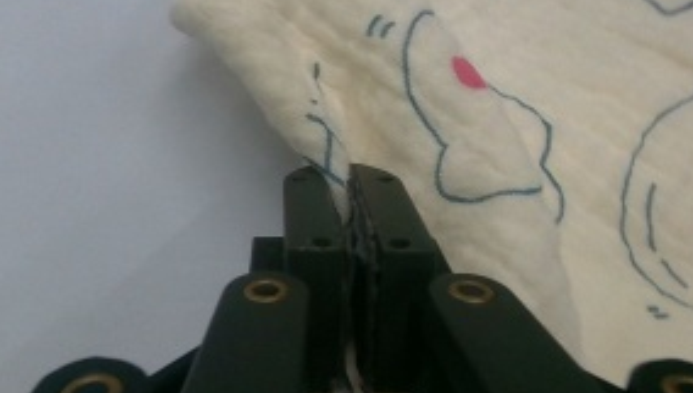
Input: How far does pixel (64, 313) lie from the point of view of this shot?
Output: 4.0 inches from the camera.
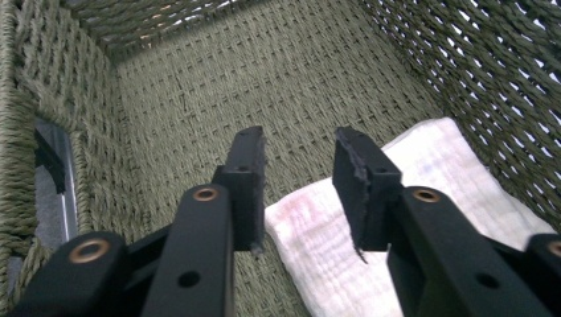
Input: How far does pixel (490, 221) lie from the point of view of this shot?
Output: 6.7 inches from the camera.
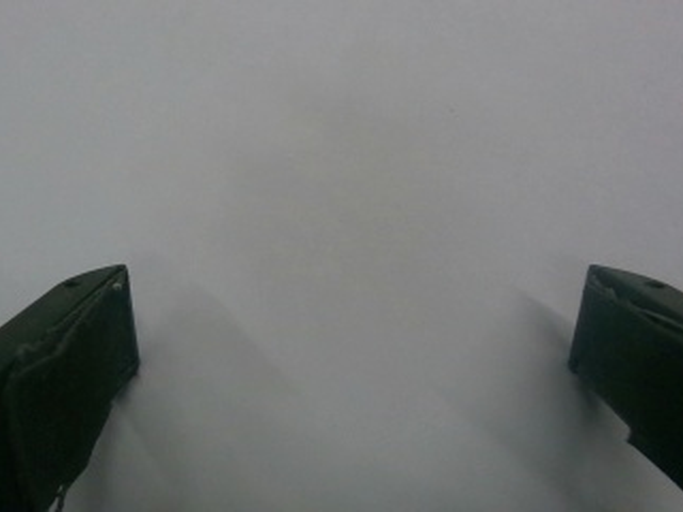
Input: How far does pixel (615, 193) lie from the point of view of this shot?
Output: 5.4 inches from the camera.
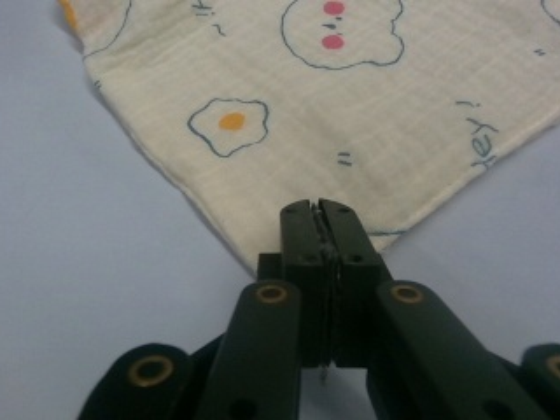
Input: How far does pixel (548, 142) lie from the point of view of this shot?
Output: 6.3 inches from the camera.
